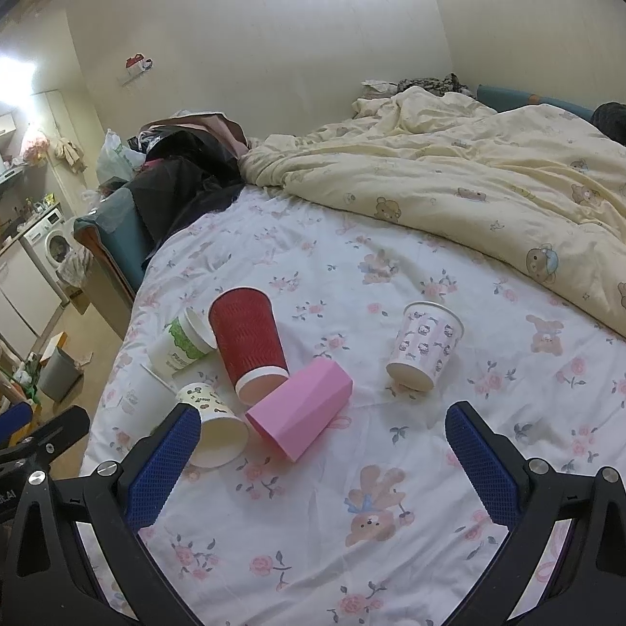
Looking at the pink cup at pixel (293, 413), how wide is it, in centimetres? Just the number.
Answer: 5.5
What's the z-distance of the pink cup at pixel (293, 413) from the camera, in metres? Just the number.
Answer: 0.245
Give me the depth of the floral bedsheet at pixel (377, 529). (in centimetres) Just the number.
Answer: 19.5
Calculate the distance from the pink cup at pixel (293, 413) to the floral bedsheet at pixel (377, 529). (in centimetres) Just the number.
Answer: 12.4
